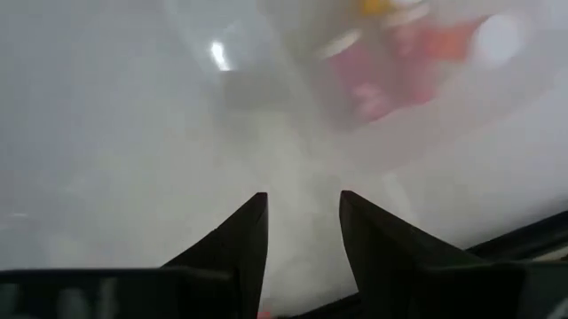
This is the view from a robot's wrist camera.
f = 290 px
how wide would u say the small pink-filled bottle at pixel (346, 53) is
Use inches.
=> 1.1 in
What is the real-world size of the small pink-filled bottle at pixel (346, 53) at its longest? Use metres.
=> Around 0.068 m, longest side.
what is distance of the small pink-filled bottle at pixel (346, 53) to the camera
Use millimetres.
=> It's 211 mm away.
